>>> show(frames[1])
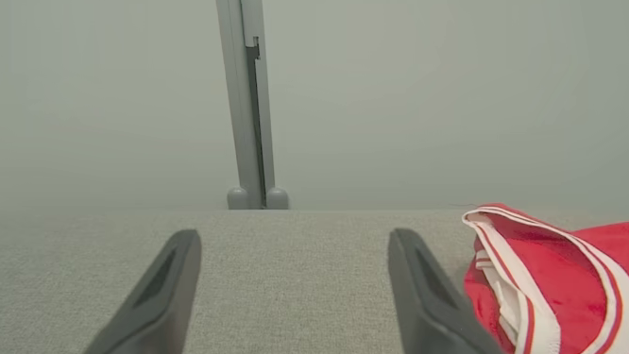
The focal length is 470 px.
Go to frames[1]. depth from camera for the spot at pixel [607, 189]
roughly 82.1 cm

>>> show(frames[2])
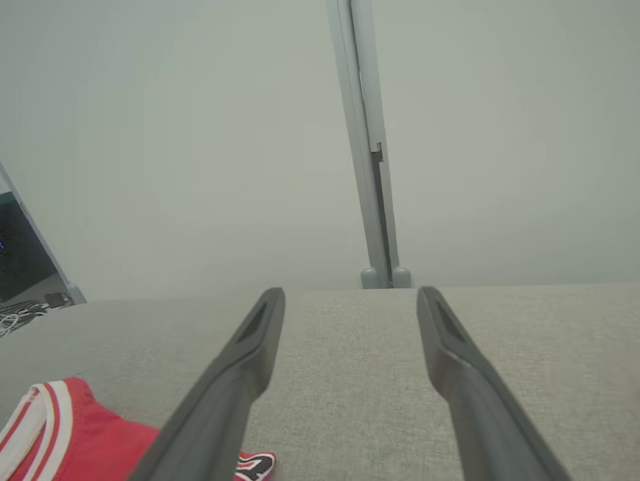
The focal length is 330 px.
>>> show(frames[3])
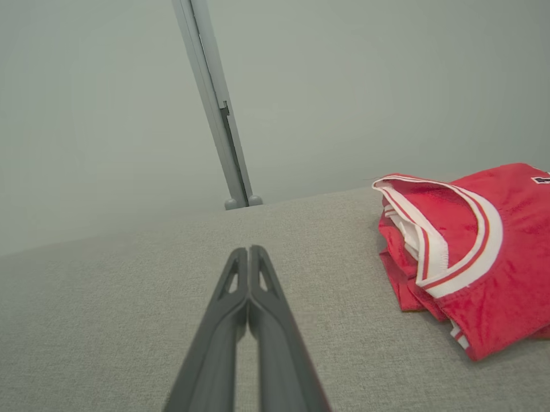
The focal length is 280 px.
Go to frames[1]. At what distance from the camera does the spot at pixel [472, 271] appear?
roughly 35.7 cm

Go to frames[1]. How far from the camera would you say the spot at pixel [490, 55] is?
roughly 74.0 cm

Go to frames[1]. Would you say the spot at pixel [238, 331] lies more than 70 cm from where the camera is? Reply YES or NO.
NO

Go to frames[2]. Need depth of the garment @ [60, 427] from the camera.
roughly 22.9 cm

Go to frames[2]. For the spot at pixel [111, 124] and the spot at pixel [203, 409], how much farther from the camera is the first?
roughly 76.0 cm

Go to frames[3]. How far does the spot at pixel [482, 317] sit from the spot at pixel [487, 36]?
roughly 69.4 cm

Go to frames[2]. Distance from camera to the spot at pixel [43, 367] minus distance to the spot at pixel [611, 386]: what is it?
roughly 18.6 cm

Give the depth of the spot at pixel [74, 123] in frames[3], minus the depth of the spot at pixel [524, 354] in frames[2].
48.3 cm

